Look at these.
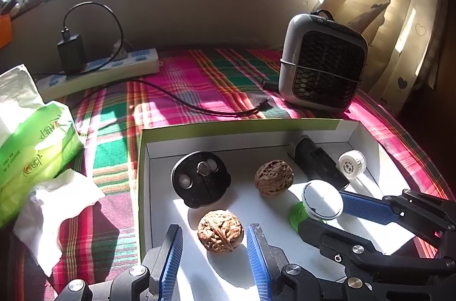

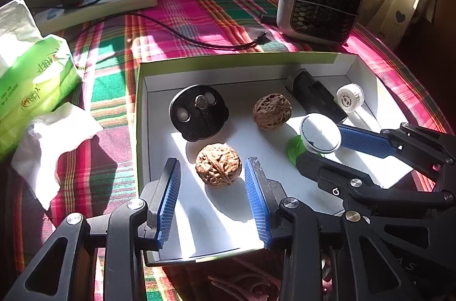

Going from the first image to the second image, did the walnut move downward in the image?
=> No.
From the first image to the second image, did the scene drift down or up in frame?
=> Up.
